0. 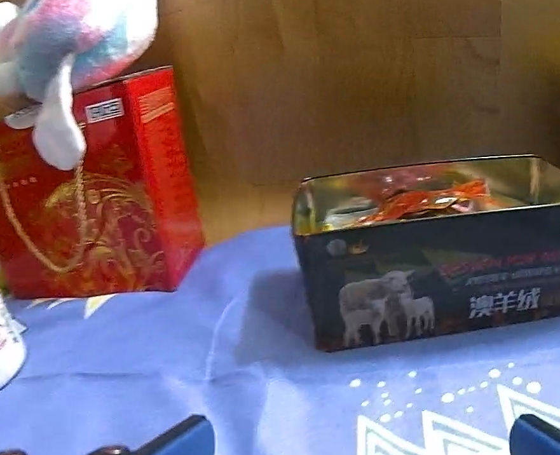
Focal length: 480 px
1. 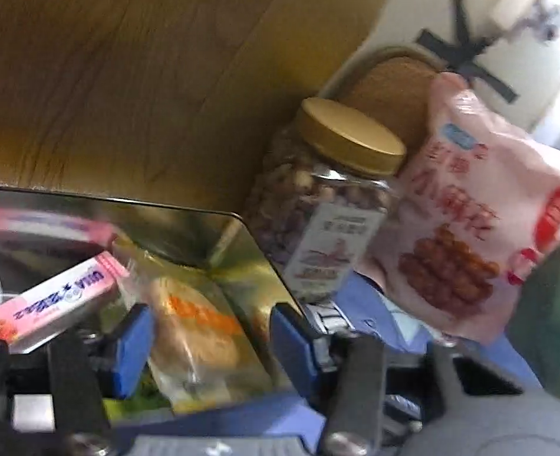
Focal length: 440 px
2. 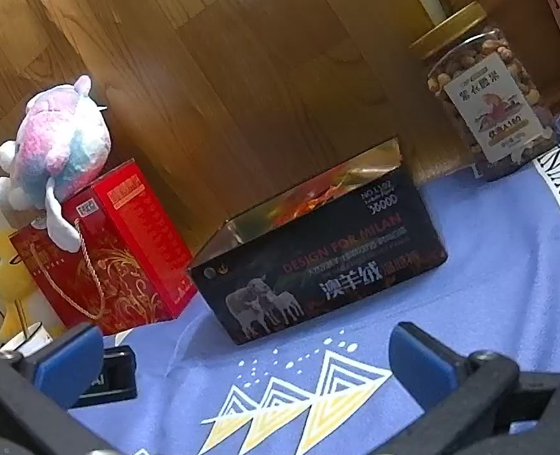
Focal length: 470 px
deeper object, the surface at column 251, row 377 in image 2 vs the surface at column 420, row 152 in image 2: the surface at column 420, row 152 in image 2
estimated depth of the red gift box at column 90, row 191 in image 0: 40.0 cm
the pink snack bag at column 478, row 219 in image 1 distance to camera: 40.0 cm
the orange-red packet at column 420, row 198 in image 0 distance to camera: 33.6 cm
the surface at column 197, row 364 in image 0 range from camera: 30.8 cm
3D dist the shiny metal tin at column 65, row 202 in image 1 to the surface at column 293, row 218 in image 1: 16.9 cm
